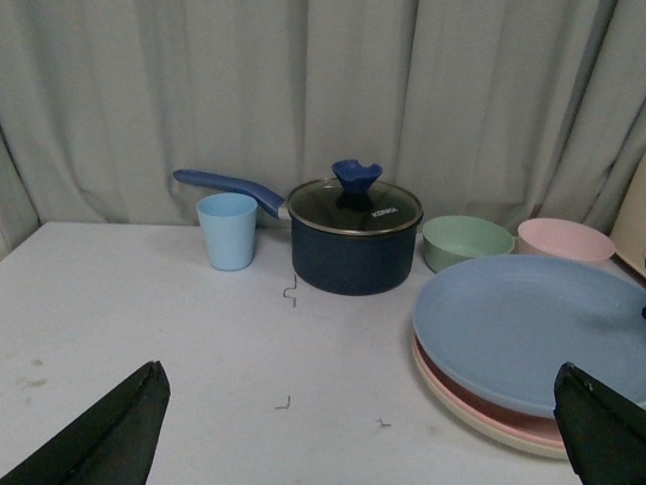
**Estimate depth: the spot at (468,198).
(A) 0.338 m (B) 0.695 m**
B

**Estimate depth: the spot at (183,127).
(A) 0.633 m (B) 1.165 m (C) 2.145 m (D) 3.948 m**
A

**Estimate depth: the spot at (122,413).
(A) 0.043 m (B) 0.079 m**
B

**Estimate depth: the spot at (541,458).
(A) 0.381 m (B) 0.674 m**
A

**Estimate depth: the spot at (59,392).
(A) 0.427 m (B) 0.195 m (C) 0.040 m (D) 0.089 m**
A

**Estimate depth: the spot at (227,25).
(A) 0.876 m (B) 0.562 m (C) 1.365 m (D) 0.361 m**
B

